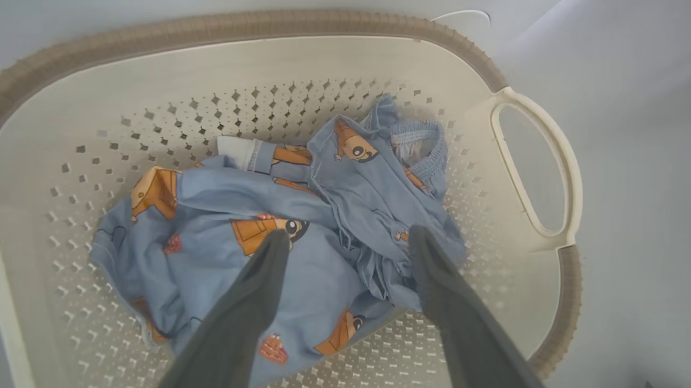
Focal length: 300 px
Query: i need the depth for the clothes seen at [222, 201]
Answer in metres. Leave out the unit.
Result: 0.188
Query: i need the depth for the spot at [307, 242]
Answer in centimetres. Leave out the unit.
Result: 18.9
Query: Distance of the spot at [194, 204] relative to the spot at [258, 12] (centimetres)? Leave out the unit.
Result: 11.6
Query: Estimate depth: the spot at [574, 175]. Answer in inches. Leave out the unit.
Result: 6.7
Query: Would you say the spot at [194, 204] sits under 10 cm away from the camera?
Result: no
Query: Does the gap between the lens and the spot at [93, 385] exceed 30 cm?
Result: no
